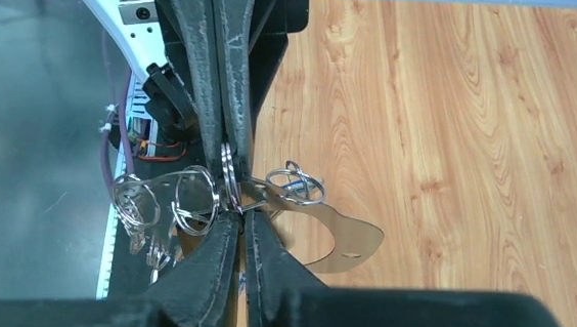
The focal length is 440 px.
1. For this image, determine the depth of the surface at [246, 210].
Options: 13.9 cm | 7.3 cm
13.9 cm
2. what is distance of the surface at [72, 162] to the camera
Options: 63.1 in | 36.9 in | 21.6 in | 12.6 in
21.6 in
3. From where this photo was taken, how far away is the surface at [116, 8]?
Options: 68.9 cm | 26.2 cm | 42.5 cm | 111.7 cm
42.5 cm
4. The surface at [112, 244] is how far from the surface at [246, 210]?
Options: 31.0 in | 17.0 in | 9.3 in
17.0 in
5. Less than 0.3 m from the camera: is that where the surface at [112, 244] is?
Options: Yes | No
No
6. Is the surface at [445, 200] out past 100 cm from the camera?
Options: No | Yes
No
